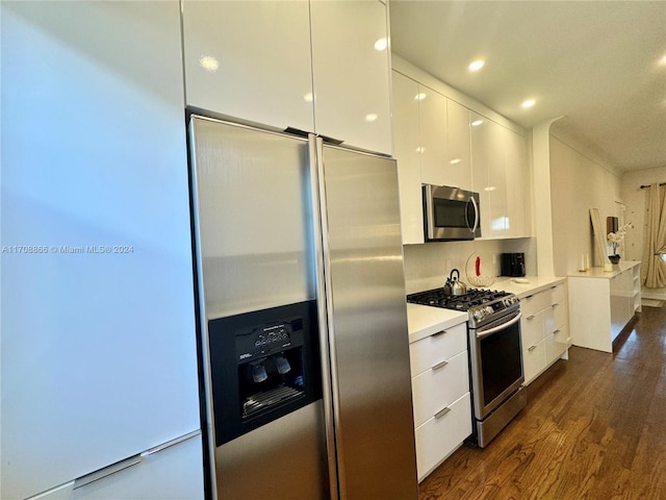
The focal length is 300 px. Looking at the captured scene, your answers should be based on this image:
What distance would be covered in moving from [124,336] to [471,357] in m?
1.90

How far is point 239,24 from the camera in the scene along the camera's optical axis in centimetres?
100

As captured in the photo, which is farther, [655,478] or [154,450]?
[655,478]

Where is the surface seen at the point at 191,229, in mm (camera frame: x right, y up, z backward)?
(-412, 59, -884)

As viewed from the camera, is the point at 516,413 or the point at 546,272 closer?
the point at 516,413

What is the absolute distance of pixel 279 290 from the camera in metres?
1.03

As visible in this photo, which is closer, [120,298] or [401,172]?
[120,298]

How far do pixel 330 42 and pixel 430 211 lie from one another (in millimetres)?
1311

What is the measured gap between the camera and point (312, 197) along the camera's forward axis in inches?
43.5

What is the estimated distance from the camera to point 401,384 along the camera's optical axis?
4.59 ft

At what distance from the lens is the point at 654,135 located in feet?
13.4

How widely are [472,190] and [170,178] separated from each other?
8.41 feet

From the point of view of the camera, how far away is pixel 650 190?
586cm

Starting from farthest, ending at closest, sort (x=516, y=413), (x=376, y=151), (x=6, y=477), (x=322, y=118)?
(x=516, y=413) > (x=376, y=151) > (x=322, y=118) > (x=6, y=477)

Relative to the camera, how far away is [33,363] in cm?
65

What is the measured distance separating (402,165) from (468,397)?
1580 millimetres

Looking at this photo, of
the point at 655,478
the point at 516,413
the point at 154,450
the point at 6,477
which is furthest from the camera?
the point at 516,413

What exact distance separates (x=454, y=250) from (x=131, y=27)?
2.93m

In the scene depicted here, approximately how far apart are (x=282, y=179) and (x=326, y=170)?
0.19 metres

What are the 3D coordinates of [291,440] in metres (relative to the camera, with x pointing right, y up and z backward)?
(-0.14, -0.66, -1.05)

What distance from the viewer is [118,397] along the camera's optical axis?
2.44 ft

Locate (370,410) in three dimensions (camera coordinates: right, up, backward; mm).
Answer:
(159, -672, -1264)

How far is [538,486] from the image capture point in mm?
1686
